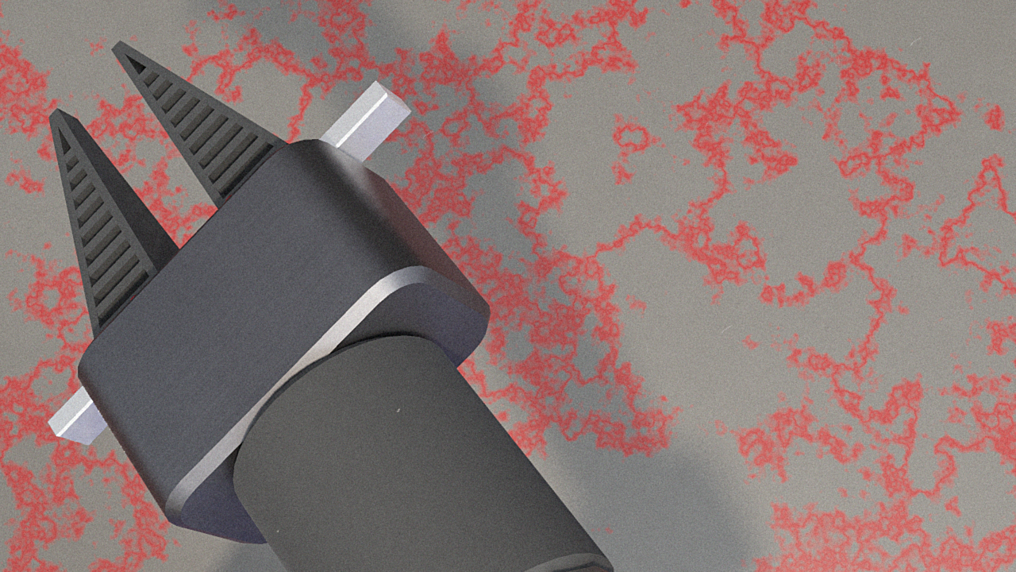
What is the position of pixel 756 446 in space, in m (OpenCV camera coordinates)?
(0.225, 0.145, 1.605)

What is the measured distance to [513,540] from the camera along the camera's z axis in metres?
0.367

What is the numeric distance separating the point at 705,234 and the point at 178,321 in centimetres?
125.6

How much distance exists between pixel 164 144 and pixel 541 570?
1353mm

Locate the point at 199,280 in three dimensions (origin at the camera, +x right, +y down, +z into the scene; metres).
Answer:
(-0.072, -0.001, 0.417)

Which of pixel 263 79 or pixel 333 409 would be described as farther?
pixel 263 79

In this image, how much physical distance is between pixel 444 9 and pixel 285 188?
1.297 meters

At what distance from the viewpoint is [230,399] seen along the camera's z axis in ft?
1.322

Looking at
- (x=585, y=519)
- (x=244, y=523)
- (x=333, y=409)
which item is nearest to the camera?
(x=333, y=409)

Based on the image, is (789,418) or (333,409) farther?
(789,418)

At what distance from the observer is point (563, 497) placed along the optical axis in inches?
62.87

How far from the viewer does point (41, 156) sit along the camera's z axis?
1661 millimetres

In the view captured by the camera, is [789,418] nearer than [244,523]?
No

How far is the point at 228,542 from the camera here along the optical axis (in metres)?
1.591

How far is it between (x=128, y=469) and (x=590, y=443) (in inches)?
16.43

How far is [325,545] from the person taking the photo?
0.378m

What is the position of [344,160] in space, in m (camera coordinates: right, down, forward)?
(-0.039, -0.030, 0.424)

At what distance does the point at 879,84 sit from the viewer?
167.1 centimetres

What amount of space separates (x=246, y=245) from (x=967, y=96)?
1.358 meters

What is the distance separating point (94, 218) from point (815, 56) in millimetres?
1297

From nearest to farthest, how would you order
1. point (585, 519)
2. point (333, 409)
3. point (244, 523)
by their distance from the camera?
point (333, 409) → point (244, 523) → point (585, 519)

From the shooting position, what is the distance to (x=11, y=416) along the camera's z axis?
1614 millimetres

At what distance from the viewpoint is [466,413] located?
39.2cm
